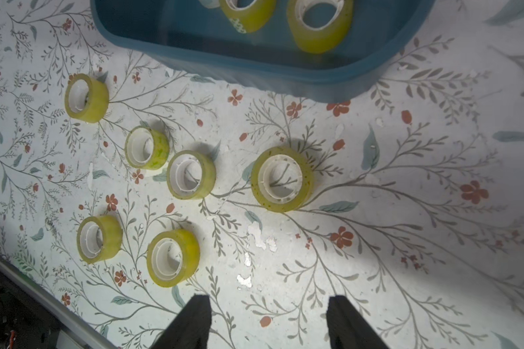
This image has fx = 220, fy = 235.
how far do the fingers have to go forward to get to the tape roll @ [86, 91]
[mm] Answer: 221 mm
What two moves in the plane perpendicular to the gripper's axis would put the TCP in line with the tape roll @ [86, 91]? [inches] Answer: left: 8.7 in, up: 2.4 in
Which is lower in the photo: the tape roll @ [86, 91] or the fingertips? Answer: the fingertips
